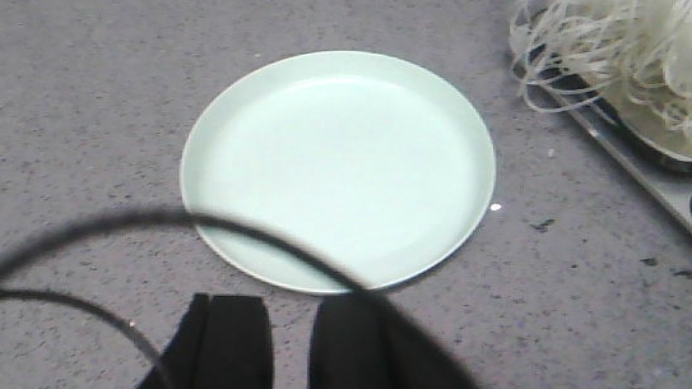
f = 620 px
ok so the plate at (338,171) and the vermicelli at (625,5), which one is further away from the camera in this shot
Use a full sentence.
Of the two, the plate at (338,171) and the vermicelli at (625,5), the farther is the plate.
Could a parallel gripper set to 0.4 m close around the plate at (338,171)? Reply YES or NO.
YES
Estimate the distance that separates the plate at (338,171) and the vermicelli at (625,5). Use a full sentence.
Going straight from the plate at (338,171) to the vermicelli at (625,5) covers 18.0 cm.
